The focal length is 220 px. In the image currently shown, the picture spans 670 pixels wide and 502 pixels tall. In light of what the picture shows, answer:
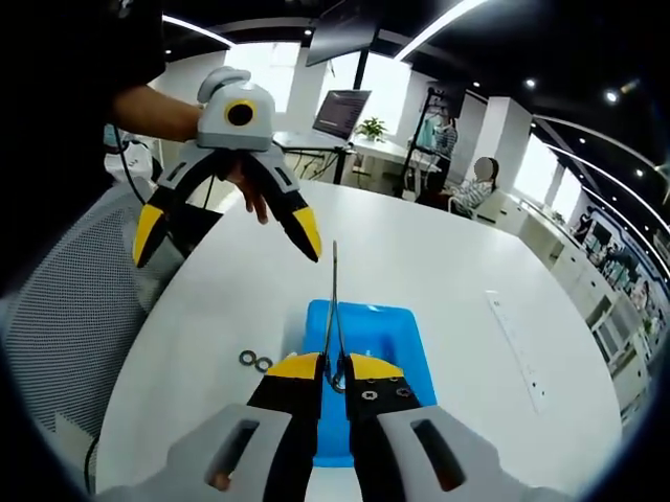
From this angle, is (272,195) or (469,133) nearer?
(272,195)

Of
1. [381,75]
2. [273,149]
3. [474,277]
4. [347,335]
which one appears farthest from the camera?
[381,75]

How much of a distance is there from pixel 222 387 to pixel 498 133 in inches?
176.76

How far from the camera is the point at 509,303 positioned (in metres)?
0.383

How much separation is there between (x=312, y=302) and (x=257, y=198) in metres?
0.136

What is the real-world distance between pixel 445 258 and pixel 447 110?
1.594 m

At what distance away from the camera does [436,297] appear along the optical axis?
359mm

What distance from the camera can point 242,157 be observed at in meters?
0.191

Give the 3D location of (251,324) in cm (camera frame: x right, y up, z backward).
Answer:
(-10.4, -8.4, -24.7)

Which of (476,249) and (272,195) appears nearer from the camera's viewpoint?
(272,195)

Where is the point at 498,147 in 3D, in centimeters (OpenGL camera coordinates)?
(285.8, 190.5, -277.8)

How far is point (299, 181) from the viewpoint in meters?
0.696

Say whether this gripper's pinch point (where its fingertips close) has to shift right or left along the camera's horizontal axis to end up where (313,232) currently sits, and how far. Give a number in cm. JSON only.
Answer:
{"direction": "left", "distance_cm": 2.4}

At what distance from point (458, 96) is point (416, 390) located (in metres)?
1.896

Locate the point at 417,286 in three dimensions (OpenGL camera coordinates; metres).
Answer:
(0.144, -0.054, -0.376)

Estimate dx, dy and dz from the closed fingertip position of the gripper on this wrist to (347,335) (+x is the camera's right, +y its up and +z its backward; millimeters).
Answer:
(9, -36, -135)

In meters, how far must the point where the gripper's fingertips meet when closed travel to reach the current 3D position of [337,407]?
0.109

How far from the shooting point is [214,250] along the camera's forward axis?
34.0 cm

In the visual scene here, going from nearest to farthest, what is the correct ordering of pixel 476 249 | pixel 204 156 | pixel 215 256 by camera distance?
pixel 204 156, pixel 215 256, pixel 476 249

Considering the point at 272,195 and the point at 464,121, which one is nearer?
the point at 272,195

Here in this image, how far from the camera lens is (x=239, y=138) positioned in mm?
171

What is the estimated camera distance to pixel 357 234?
0.479 meters

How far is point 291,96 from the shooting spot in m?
3.314

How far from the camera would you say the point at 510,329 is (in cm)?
31.7

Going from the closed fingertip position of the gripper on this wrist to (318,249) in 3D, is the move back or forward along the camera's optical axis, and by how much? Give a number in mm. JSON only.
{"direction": "forward", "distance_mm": 66}

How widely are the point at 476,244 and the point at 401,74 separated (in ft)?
13.868

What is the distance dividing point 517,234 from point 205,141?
127.96 inches
